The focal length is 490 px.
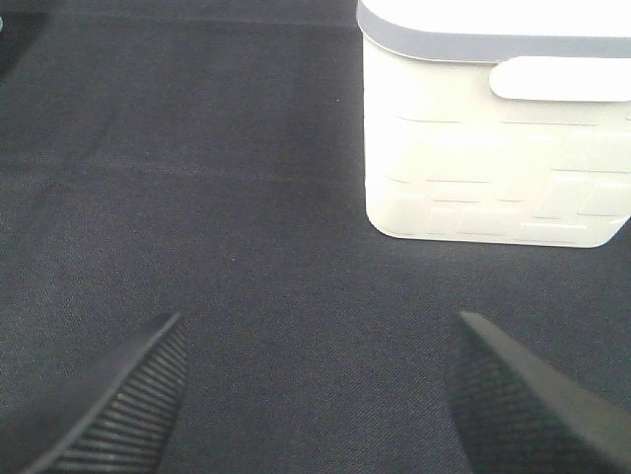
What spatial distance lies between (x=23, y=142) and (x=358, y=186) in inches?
13.20

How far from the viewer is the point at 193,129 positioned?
499mm

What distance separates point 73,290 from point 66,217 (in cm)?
8.0

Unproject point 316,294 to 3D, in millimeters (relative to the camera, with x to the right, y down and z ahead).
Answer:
(1, 56, 369)

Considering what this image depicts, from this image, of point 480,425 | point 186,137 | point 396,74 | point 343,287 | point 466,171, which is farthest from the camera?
point 186,137

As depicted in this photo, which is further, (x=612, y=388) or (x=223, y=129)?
(x=223, y=129)

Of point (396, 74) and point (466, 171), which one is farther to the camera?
point (466, 171)

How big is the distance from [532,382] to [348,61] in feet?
1.745

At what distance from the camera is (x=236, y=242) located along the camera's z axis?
40.3 centimetres

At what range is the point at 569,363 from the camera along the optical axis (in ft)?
1.083

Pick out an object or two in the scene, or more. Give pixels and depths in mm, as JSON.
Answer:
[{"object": "white basket", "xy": [493, 149], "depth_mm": 297}]

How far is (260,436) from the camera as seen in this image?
30.4 cm

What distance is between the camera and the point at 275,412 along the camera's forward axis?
0.314 metres

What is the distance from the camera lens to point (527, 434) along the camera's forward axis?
0.271 ft

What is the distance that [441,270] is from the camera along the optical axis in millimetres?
380

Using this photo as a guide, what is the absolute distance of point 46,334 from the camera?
353 mm

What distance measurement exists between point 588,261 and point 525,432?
34.6 cm

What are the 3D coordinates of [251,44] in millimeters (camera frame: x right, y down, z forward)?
(-78, -212, 602)
